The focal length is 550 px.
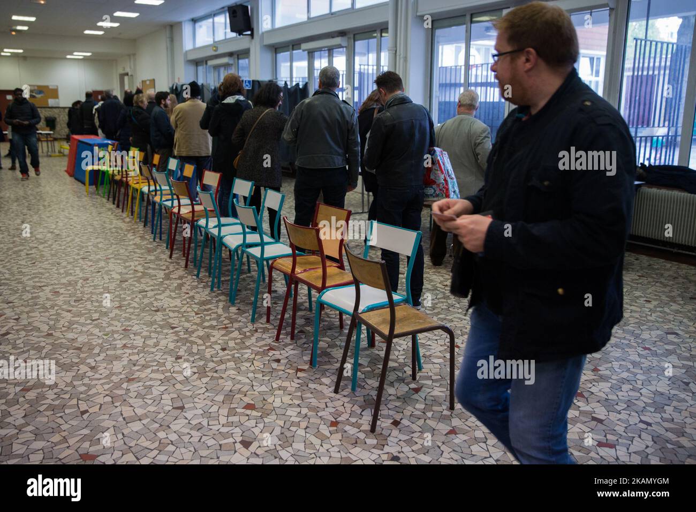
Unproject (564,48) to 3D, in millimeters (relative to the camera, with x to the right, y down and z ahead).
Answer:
(513, -492, 1307)

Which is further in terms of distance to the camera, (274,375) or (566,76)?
(274,375)

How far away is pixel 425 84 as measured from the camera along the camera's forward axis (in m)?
8.14

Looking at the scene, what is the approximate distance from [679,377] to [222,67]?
1361cm

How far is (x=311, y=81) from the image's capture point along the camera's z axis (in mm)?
11078

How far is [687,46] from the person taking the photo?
17.7ft

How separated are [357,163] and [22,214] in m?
5.17

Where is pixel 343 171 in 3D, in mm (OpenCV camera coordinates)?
(-36, -667, 4328)

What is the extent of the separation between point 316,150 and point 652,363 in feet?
8.68

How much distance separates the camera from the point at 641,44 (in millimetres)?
5734

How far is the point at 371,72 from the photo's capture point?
9508 mm

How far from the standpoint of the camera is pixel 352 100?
32.0ft

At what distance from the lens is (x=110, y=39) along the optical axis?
1830 centimetres

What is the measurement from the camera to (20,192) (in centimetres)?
899

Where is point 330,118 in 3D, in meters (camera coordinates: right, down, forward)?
(-0.14, -1.05, 4.19)

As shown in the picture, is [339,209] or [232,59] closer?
[339,209]

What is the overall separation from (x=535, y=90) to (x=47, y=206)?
7.98m

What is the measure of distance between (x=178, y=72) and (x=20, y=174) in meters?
6.16

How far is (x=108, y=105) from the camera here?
10.5 metres

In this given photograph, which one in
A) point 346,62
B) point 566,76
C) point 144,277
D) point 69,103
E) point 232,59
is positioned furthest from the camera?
point 69,103

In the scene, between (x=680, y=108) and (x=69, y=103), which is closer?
(x=680, y=108)

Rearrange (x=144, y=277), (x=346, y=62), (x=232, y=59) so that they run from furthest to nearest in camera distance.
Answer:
(x=232, y=59), (x=346, y=62), (x=144, y=277)

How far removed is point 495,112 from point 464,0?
145 cm
